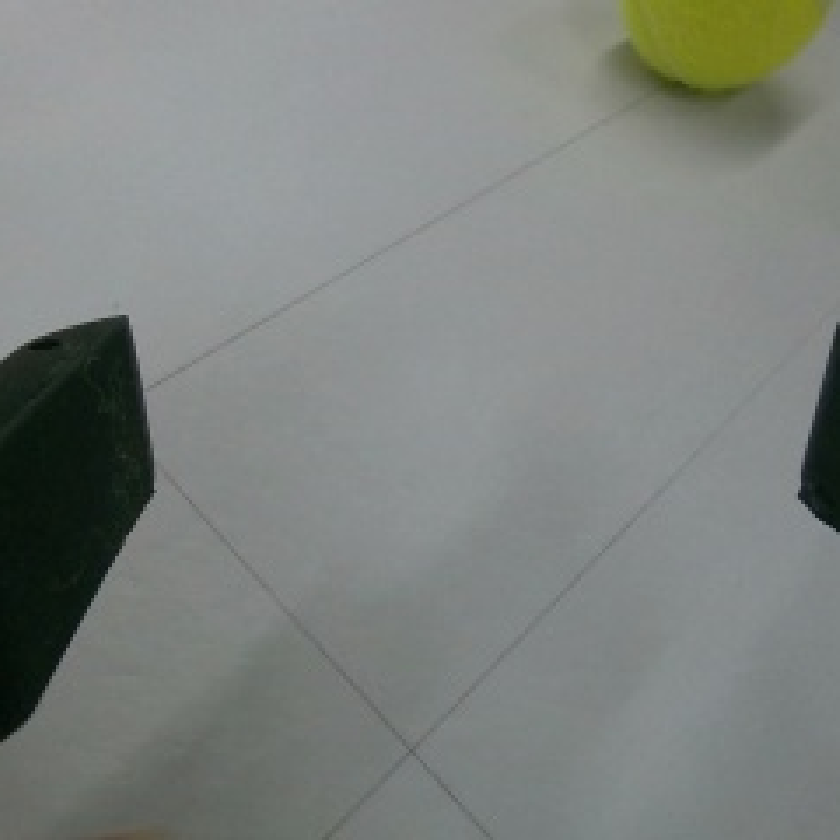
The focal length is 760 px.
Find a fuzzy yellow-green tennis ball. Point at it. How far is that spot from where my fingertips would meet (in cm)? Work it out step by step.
Where the fingertips would meet: pixel (463, 387), depth ≈ 10.8 cm
Fuzzy yellow-green tennis ball: pixel (715, 43), depth ≈ 22.7 cm
Forward = object depth − fingertip depth = 22.7 − 10.8 = 11.9 cm
Right of the fingertips ≈ 8.1 cm
Down from the fingertips ≈ -10.9 cm
Total distance = √(forward² + right² + down²) = √(11.9² + 8.1² + (-10.9)²) = 18.1 cm
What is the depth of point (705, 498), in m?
0.16
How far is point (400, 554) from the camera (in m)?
0.14
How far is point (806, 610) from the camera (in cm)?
14.8
